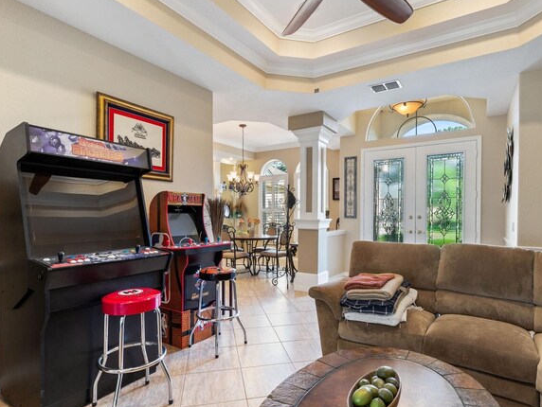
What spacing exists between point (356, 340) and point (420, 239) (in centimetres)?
351

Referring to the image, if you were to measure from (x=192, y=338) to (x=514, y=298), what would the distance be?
9.14ft

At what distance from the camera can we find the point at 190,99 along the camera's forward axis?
3665 mm

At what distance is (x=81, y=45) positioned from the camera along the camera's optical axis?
2.68m

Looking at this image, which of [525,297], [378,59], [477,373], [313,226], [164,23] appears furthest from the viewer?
[313,226]

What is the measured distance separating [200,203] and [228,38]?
1.75 meters

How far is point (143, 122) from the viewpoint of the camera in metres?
3.13

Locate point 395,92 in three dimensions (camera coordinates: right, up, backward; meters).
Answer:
(1.63, 1.45, -3.86)

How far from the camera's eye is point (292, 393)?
1285 millimetres

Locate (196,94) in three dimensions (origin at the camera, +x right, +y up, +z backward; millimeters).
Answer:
(-917, 1355, -3737)

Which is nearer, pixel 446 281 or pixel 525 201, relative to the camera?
pixel 446 281

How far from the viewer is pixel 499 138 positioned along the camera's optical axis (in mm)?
4551

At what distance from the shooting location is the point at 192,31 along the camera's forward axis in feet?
9.29

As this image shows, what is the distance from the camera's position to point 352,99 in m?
4.16

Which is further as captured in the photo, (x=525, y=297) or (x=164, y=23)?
(x=164, y=23)

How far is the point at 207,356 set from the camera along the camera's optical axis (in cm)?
274

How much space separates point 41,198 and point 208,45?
2025mm

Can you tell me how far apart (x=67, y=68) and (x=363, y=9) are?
112 inches

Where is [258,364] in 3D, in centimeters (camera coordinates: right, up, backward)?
(-11, -141, -258)

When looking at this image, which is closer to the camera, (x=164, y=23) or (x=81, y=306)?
(x=81, y=306)

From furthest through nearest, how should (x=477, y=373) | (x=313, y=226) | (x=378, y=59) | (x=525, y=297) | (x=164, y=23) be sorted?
(x=313, y=226) > (x=378, y=59) > (x=164, y=23) > (x=525, y=297) > (x=477, y=373)

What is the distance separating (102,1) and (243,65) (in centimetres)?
151

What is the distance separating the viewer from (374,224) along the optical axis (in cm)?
558
